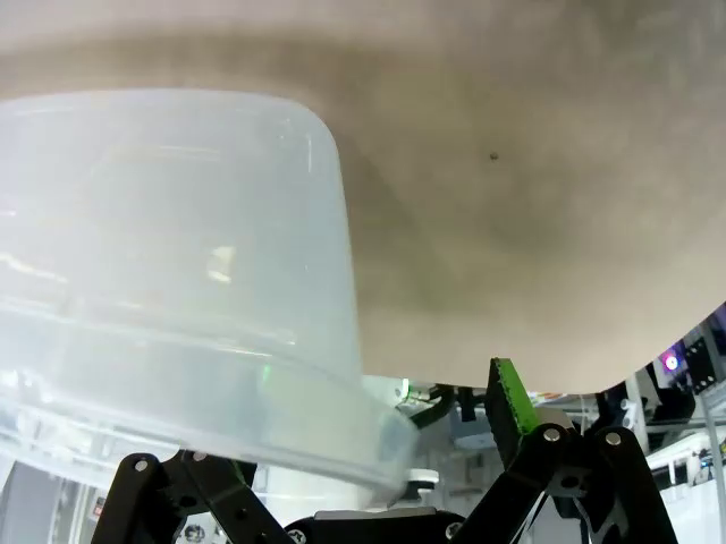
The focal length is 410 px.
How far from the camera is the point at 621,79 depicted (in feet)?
0.311

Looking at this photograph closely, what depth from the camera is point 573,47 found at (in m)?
0.090

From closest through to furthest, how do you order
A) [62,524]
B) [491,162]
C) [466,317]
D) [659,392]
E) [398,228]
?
[491,162] < [398,228] < [466,317] < [659,392] < [62,524]

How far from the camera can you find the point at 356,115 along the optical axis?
0.117m

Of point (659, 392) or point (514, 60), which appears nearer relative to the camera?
point (514, 60)

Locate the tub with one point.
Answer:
(171, 227)

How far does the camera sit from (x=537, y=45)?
0.092 m

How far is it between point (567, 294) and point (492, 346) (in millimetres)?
58

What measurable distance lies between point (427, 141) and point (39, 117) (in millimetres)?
140

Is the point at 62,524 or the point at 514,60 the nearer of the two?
the point at 514,60

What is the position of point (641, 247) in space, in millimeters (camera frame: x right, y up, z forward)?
(121, 14, 150)

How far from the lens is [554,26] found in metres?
0.087

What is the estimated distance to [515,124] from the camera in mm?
114

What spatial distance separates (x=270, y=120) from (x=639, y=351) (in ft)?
0.834

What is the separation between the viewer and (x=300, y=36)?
9.7 cm

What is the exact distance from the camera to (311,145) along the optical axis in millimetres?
119

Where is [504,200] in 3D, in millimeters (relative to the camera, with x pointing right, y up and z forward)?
(50, 29, 139)
